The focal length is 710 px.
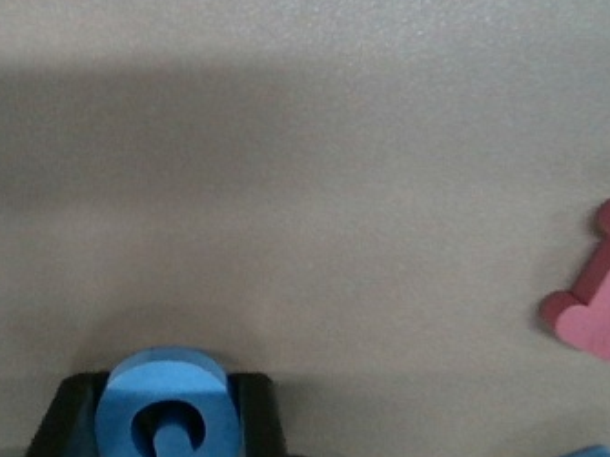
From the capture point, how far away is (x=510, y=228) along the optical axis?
0.505ft

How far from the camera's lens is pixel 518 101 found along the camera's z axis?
14.7cm

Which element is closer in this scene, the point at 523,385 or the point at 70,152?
the point at 70,152

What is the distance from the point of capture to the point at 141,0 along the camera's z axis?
5.18 inches

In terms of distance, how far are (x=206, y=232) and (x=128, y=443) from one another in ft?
0.15

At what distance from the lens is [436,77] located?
14.3cm

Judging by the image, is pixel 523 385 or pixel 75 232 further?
pixel 523 385

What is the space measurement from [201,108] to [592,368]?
0.10 meters

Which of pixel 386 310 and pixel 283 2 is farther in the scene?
pixel 386 310

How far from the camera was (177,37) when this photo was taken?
0.441 ft

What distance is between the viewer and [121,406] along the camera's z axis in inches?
5.71

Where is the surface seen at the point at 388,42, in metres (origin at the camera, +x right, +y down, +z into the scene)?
(0.016, -0.037, 0.140)

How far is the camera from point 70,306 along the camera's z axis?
0.482ft

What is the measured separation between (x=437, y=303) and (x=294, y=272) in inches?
1.24

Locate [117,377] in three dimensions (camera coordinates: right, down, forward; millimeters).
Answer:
(-38, 30, 144)

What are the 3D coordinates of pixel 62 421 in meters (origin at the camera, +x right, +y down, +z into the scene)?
(-0.047, 0.038, 0.136)

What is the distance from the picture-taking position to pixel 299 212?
0.15m

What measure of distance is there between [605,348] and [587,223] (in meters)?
0.03

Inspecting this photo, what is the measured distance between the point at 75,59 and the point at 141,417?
7.7 centimetres

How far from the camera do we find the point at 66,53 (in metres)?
0.13

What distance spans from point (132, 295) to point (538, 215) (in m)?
0.09
